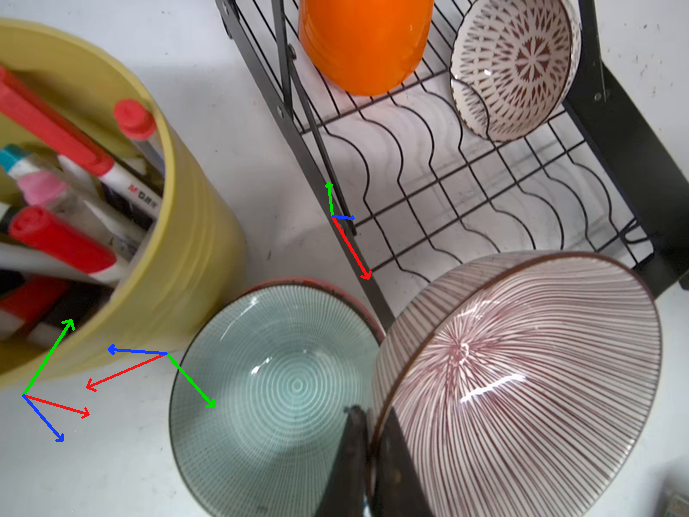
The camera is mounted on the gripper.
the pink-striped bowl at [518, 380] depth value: 13.4 centimeters.
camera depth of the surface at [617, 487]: 23.7 centimeters.
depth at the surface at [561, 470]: 11.9 centimeters.
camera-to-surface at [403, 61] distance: 24.6 centimeters.
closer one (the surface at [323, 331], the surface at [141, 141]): The surface at [141, 141].
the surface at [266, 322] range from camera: 18.2 centimeters.
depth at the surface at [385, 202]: 26.0 centimeters.
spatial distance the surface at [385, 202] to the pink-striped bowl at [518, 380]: 16.9 centimeters.
